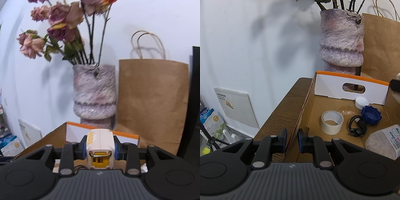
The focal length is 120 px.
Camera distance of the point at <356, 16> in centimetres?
About 19.5 centimetres
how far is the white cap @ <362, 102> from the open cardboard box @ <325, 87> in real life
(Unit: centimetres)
About 11.2 centimetres
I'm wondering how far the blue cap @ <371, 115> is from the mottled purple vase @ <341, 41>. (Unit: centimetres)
About 19.5 centimetres
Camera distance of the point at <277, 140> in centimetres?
About 9.9 centimetres
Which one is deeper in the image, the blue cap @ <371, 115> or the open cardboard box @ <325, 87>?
The open cardboard box
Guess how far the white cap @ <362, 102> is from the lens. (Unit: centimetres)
About 28.1 centimetres
